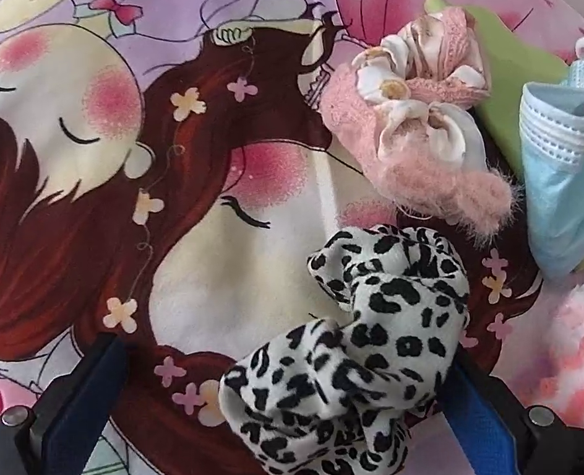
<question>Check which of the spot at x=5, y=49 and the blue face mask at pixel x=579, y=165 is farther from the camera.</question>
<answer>the spot at x=5, y=49</answer>
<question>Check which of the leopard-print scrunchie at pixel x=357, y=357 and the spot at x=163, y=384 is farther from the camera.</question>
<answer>the spot at x=163, y=384</answer>
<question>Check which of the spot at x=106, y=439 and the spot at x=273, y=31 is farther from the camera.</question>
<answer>the spot at x=273, y=31</answer>
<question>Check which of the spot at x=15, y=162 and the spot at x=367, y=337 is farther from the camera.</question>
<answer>the spot at x=15, y=162</answer>
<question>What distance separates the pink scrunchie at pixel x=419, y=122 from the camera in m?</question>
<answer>about 0.103m</answer>
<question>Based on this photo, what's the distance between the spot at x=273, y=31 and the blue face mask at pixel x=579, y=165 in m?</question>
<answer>about 0.126m</answer>
